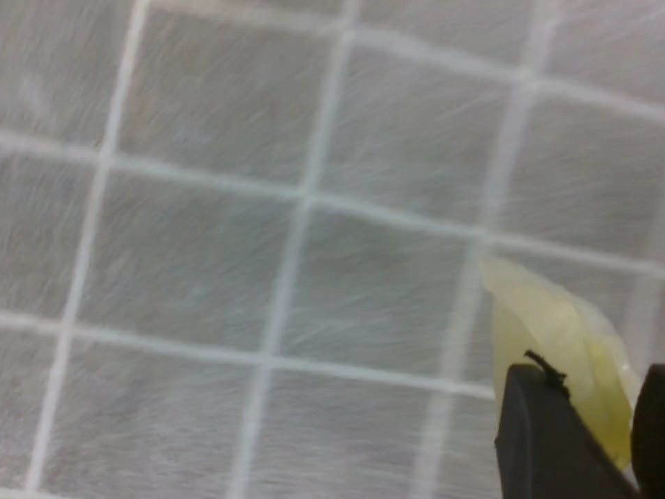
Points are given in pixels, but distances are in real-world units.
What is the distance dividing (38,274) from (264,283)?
0.175 feet

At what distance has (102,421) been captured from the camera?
6.06 inches

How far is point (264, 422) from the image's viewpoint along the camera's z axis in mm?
158

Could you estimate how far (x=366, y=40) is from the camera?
0.526 ft

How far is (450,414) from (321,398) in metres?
0.035

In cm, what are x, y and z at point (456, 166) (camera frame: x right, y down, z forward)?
(3.3, -2.2, 16.5)

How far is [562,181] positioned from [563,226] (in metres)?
0.012

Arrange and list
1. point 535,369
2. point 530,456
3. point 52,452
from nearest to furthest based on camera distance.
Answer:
1. point 530,456
2. point 535,369
3. point 52,452

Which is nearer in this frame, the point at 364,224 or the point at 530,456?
the point at 530,456

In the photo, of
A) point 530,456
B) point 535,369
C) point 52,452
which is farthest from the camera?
point 52,452

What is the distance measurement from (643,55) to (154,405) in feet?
0.523

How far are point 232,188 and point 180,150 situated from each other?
1.6cm

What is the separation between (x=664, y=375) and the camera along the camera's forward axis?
0.108 m

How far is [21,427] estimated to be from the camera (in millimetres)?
152

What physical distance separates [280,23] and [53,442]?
0.116m

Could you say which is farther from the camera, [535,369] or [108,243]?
[108,243]

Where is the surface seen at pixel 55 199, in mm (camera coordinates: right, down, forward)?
(-66, -12, 153)

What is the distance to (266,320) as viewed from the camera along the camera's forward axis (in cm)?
15.8

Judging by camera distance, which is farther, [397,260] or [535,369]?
[397,260]

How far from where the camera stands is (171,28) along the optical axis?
0.155 metres

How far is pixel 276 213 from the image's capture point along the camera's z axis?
15.8 cm

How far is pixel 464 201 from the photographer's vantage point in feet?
0.543

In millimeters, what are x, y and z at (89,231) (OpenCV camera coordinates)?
(-59, -4, 154)
